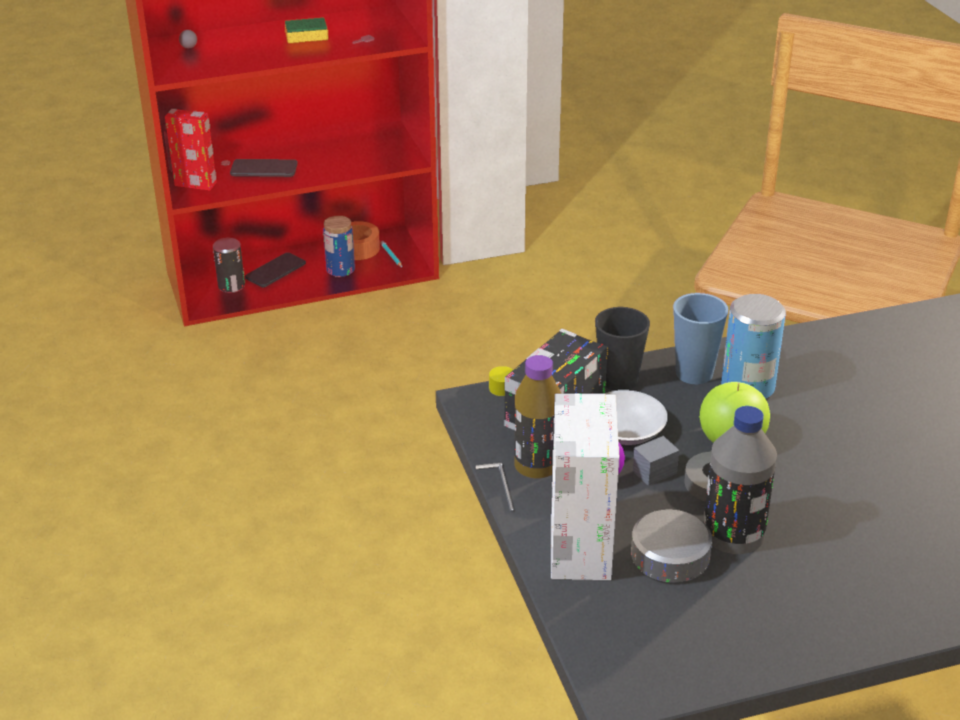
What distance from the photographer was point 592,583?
157.5cm

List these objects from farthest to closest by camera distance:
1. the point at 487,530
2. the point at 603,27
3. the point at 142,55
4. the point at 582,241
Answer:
1. the point at 603,27
2. the point at 582,241
3. the point at 142,55
4. the point at 487,530

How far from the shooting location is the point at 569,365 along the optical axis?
1766mm

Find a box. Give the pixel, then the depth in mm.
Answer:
(584,486), 1502 mm

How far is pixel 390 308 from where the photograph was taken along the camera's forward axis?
11.754ft

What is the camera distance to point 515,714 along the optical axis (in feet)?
8.402

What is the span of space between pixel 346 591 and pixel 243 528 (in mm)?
281

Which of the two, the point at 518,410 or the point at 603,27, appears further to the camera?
the point at 603,27

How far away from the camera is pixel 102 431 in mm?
3202

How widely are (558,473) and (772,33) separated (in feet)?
12.165

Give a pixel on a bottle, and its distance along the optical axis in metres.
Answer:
(535, 419), 1.663 metres

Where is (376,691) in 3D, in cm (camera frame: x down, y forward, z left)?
(58.3, 260.5, 18.2)

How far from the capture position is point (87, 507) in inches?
118.20

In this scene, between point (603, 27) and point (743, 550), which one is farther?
point (603, 27)

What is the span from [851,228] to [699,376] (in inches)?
49.66

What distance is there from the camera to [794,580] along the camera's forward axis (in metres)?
1.577

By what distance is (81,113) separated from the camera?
14.567 feet

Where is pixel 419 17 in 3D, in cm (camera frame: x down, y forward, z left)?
(-77.3, 333.9, 13.6)

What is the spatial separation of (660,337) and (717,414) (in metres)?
1.773
